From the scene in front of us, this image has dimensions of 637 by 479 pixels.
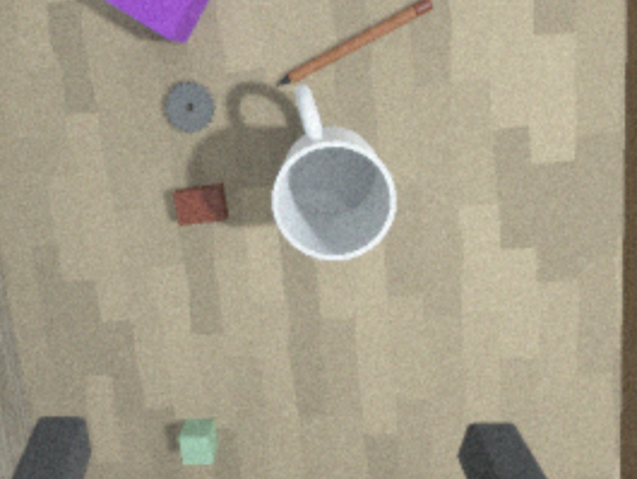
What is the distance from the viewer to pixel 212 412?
0.507m

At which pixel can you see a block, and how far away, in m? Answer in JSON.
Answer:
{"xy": [200, 205], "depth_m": 0.433}

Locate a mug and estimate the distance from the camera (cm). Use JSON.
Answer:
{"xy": [332, 191], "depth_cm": 44.4}

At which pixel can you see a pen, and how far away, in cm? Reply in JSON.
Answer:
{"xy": [359, 42], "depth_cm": 40.6}

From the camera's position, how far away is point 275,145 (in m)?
0.437

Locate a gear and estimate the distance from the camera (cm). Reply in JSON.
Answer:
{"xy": [193, 97], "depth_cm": 41.7}

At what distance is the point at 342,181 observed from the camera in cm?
44.2

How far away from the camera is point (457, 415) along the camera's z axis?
0.504 m

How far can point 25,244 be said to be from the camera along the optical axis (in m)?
0.462

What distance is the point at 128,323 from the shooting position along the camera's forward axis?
1.584 ft

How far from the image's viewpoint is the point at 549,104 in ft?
1.409
